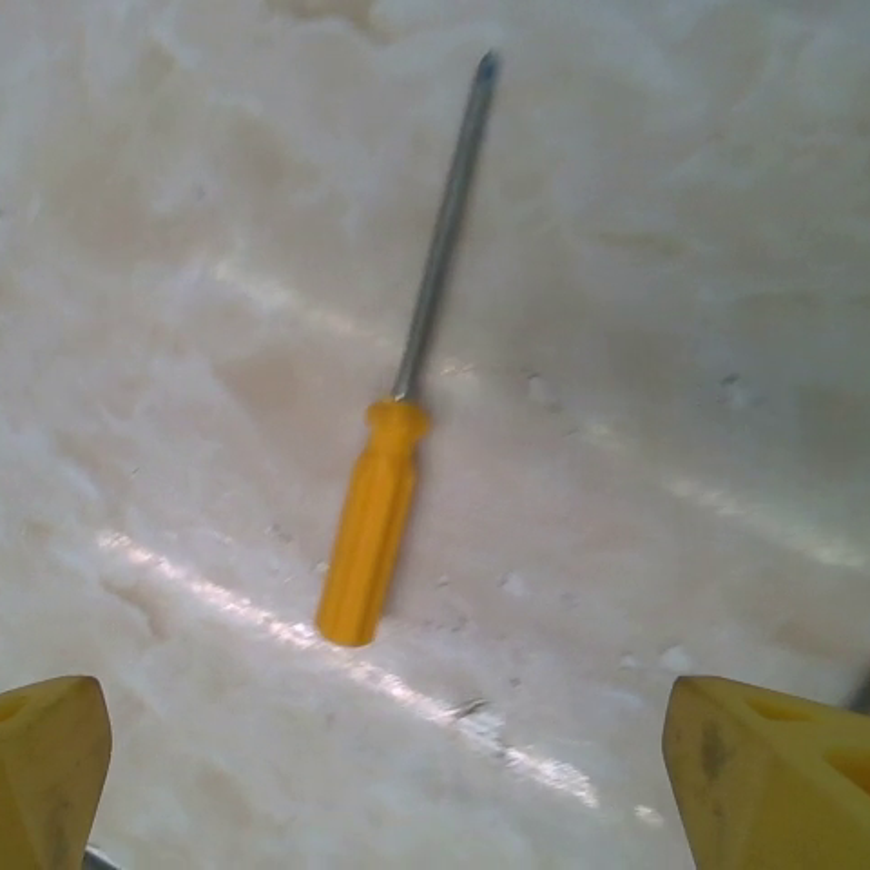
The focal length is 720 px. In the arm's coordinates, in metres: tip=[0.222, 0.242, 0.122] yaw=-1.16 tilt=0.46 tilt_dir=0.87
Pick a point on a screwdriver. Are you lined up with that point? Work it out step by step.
Screwdriver: pixel (374, 530)
Spot straight below the gripper: (468, 552)
Offset right in the image ≈ -0.024 m
Offset up in the image ≈ 0.007 m
Image right, in the arm's axes = (cos(yaw), sin(yaw)) = (cos(-1.16), sin(-1.16)) = (0.399, -0.917)
Image up, in the arm's axes = (-sin(yaw), cos(yaw)) = (0.917, 0.399)
Move = offset right · image right + offset up · image up = -0.024 · (0.399, -0.917) + 0.007 · (0.917, 0.399) = (-0.003, 0.025) m
Goal = tip + move = (0.222, 0.242) + (-0.003, 0.025) = (0.219, 0.267) m
Length of the move = √((-0.003)² + 0.025²) = 0.025 m
Lined up (within 0.02 m)? 0.025 ≥ 0.02, so no
